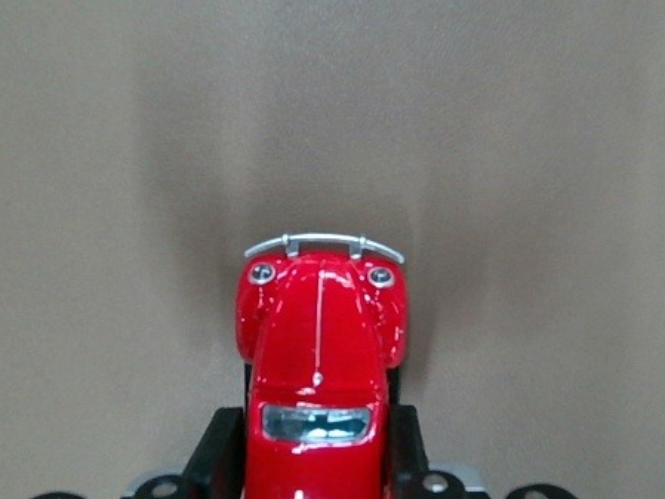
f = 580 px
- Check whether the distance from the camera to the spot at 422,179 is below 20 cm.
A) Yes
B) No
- A
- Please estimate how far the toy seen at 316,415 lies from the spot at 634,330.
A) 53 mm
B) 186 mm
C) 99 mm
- C
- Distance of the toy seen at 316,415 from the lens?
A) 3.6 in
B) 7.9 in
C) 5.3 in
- C
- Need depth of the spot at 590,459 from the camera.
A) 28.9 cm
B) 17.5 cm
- B
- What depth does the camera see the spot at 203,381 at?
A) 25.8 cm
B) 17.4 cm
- B
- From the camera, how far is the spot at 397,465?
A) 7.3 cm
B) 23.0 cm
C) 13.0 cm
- C
